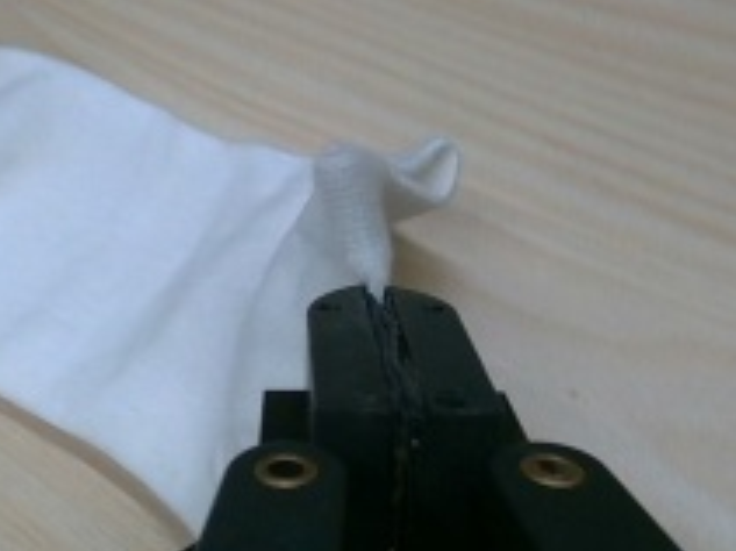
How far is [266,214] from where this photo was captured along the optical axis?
0.541 feet

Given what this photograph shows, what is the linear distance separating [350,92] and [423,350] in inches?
4.88

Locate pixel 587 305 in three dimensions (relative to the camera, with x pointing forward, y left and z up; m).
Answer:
(0.164, -0.046, -0.006)

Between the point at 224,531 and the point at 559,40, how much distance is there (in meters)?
0.177

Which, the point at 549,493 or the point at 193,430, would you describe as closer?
the point at 549,493

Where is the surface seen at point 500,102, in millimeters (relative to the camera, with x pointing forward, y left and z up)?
(194, -33, 43)

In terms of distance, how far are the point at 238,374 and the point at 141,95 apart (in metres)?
0.096

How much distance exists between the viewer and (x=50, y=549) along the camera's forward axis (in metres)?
0.139

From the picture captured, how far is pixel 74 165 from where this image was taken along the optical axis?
0.589 ft

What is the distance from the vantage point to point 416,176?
0.158 m

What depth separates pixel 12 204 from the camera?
0.176 meters

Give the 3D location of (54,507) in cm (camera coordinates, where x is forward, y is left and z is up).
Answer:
(14.3, 6.2, -4.6)

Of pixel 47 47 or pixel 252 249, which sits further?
pixel 47 47

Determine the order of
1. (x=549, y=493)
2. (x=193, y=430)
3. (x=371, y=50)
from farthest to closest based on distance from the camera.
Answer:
(x=371, y=50) → (x=193, y=430) → (x=549, y=493)

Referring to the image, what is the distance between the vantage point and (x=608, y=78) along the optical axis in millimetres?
197

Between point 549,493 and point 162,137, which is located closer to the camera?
point 549,493

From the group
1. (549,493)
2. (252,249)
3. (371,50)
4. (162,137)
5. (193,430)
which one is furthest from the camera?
(371,50)

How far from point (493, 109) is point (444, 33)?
0.097 ft

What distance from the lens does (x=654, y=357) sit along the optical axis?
158mm

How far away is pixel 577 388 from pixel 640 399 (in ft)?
0.040

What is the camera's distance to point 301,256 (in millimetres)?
138

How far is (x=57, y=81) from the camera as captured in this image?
0.189 metres

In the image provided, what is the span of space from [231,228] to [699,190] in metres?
0.106
